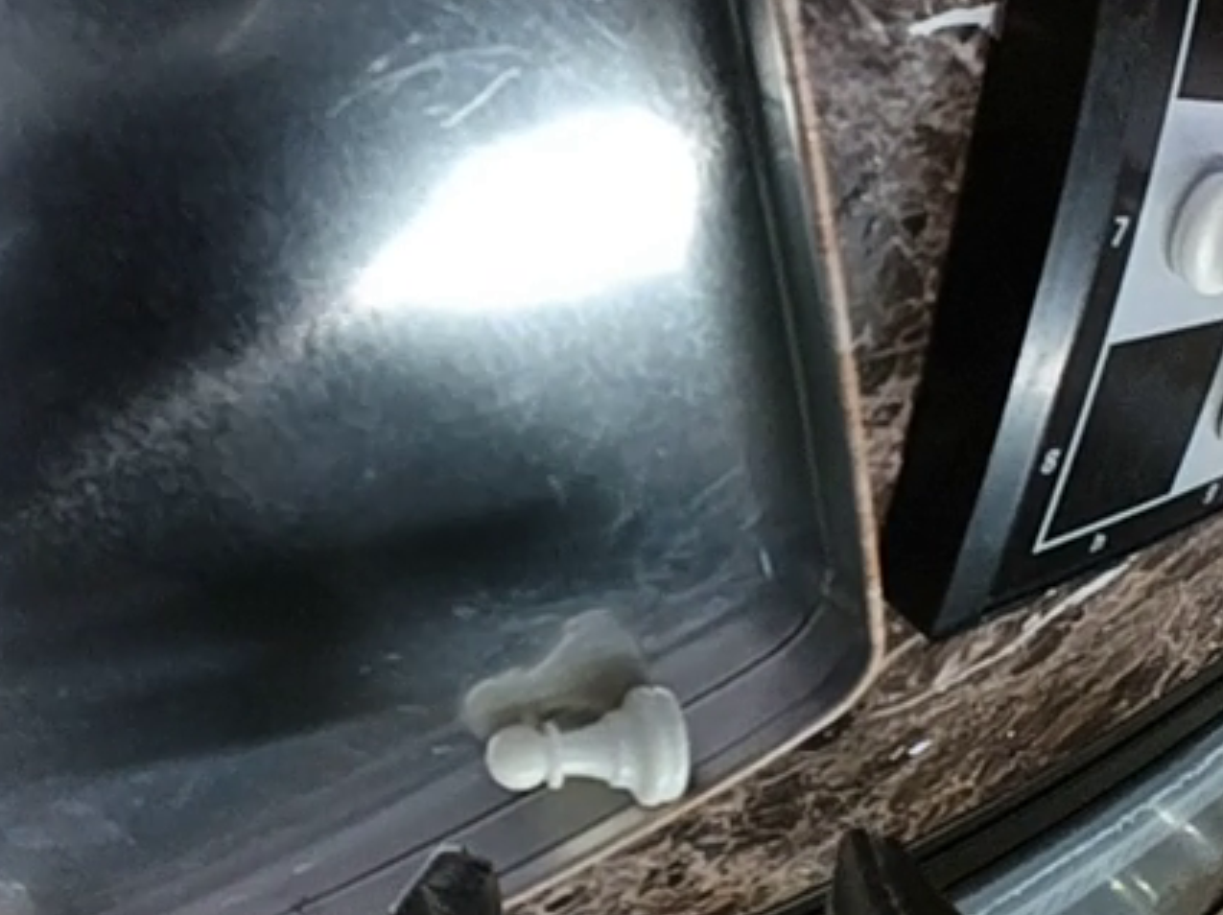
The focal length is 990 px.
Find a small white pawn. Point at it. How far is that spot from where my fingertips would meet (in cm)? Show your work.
Where the fingertips would meet: at (669, 886), depth: about 9.2 cm
Small white pawn: at (634, 749), depth: about 11.8 cm
Ahead = object depth - fingertip depth = 11.8 - 9.2 = 2.6 cm
Right of the fingertips: about -0.4 cm
Down from the fingertips: about -0.5 cm
Total distance = sqrt(ahead^2 + right^2 + down^2) = sqrt(2.6^2 + (-0.4)^2 + (-0.5)^2) = 2.7 cm
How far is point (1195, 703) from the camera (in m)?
0.263
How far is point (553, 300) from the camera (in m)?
0.093
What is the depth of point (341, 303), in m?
0.083
